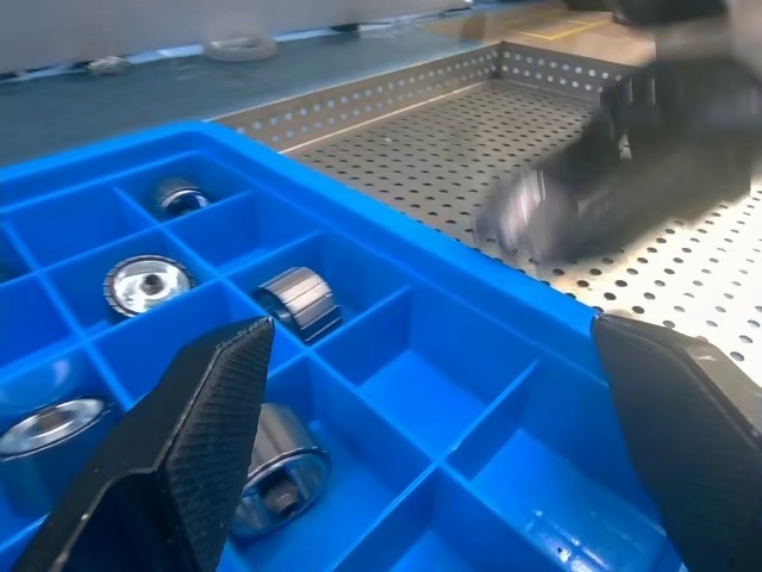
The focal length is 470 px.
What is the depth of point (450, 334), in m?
0.184
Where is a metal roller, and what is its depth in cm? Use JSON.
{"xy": [289, 467], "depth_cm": 14.2}
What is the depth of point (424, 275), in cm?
18.4
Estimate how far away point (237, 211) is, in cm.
24.5
